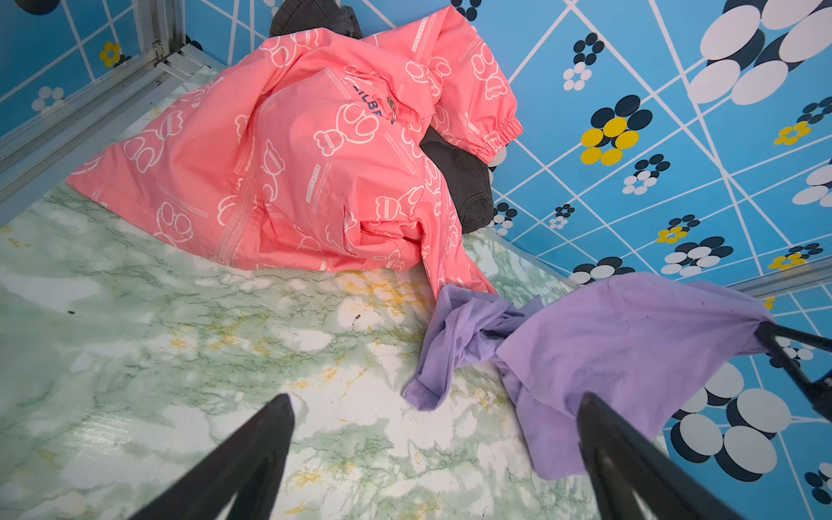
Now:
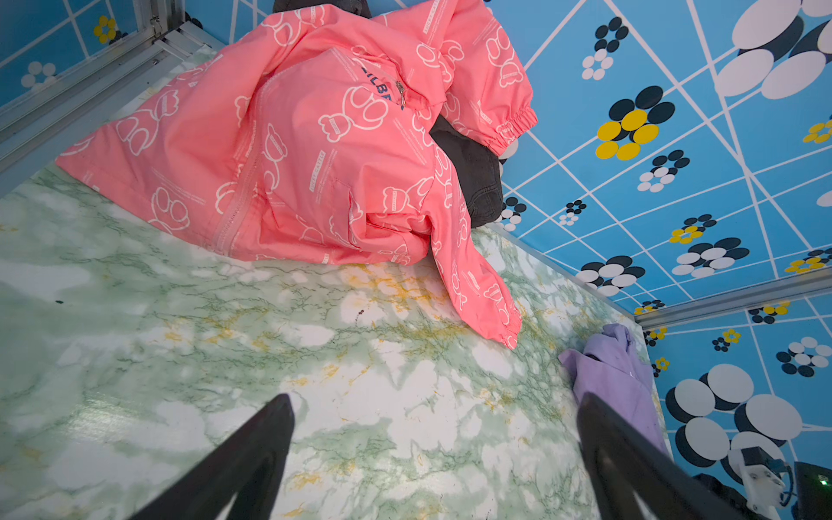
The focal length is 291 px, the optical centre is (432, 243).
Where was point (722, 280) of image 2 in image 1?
[709, 278]
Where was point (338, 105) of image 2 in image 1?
[332, 122]
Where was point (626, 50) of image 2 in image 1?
[603, 63]
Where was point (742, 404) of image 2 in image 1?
[734, 399]
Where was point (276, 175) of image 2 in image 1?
[274, 188]
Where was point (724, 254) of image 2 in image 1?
[710, 252]
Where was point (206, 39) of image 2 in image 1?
[206, 60]
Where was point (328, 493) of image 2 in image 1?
[328, 491]
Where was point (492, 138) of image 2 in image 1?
[480, 148]
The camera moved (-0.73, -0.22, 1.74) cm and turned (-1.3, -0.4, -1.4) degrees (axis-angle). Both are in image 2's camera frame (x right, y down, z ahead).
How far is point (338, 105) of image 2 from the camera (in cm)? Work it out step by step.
Match in image 1: (332, 122)
Lens distortion: small, but non-square pixels can throw off triangulation
Depth ≈ 27.0 cm
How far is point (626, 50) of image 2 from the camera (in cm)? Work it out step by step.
Match in image 1: (603, 63)
Lens distortion: small, but non-square pixels can throw off triangulation
Depth ≈ 37.9 cm
